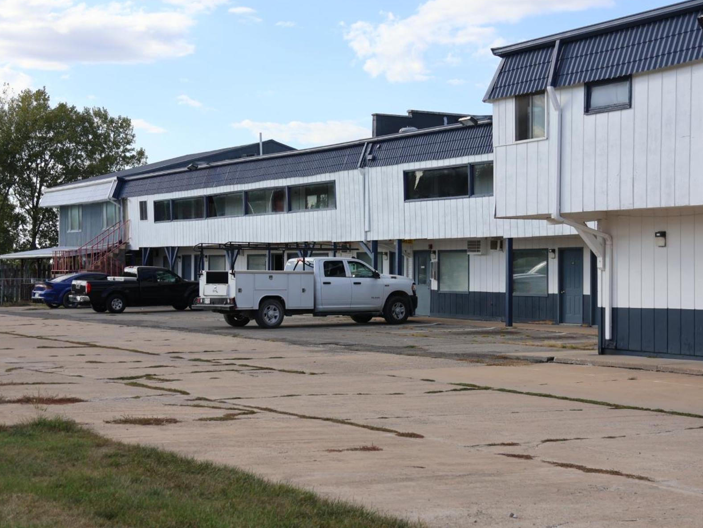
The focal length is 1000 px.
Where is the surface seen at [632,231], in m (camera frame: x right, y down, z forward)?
(5.33, -0.61, 18.90)

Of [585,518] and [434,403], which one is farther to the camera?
[434,403]

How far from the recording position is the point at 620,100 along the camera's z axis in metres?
18.0

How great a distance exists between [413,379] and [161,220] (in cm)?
3395

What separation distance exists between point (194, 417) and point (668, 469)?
513 cm

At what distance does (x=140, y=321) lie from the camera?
3139 cm

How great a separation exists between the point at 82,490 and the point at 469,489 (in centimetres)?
281

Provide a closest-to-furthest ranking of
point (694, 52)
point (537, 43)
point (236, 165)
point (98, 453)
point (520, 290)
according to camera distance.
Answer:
1. point (98, 453)
2. point (694, 52)
3. point (537, 43)
4. point (520, 290)
5. point (236, 165)

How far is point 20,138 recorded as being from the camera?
70157mm

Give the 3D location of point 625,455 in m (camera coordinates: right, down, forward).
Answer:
(2.52, 1.75, 9.16)

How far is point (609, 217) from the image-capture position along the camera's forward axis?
62.9ft

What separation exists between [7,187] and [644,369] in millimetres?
63378

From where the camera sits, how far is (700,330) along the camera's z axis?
17.7m

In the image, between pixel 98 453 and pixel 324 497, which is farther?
pixel 98 453

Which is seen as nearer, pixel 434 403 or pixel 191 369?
pixel 434 403

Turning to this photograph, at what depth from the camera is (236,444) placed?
9.31 metres

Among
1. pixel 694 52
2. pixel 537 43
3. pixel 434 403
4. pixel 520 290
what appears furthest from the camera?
pixel 520 290

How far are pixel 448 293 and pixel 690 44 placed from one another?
17.6 meters

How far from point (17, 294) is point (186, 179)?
1300 centimetres

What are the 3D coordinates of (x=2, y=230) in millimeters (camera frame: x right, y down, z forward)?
(-25605, -2451, 73445)

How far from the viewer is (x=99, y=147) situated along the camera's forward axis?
73434 mm

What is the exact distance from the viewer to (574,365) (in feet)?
59.5

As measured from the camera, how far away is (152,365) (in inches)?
682
